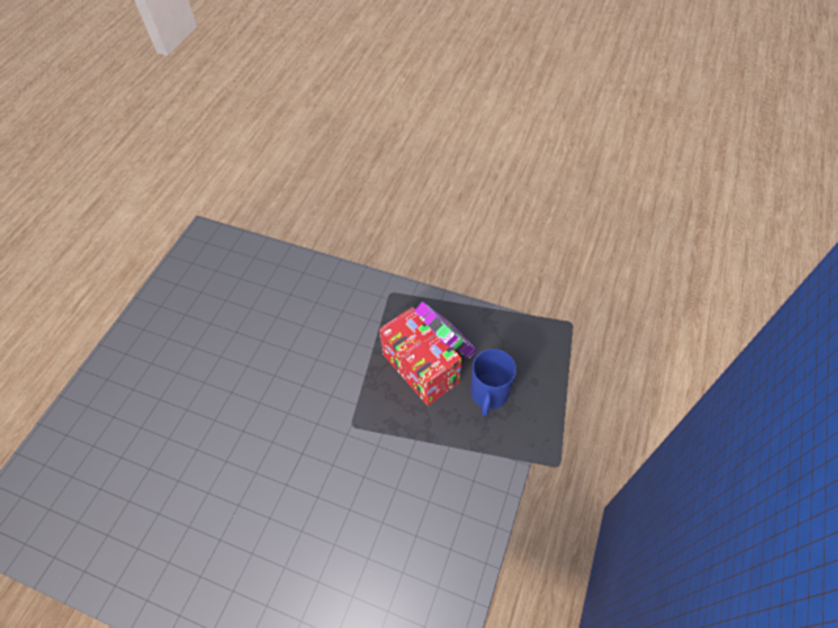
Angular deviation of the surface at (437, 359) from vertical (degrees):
90°
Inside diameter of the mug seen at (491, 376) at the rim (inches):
2.8 inches
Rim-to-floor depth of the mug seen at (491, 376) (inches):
3.4 inches
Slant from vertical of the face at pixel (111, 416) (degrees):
90°
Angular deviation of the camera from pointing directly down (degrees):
33°
